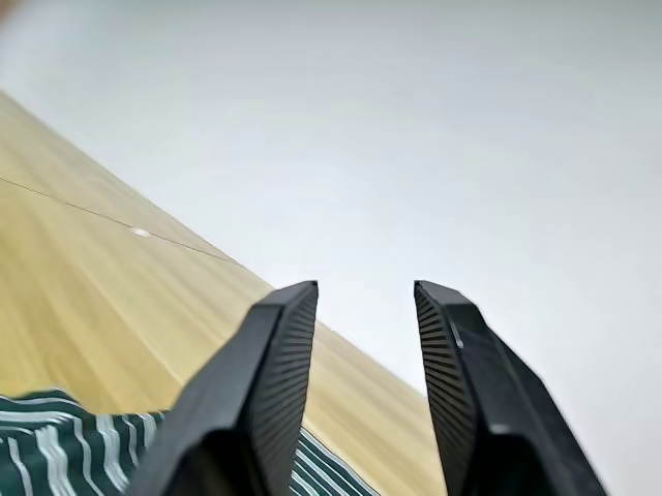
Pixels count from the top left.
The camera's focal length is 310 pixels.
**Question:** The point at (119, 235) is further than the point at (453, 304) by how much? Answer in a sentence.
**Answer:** It's 50.7cm farther away.

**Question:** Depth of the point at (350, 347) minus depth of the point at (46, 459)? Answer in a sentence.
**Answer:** The point at (350, 347) is farther by 49.2cm.

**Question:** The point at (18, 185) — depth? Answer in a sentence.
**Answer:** It's about 54.5cm away.

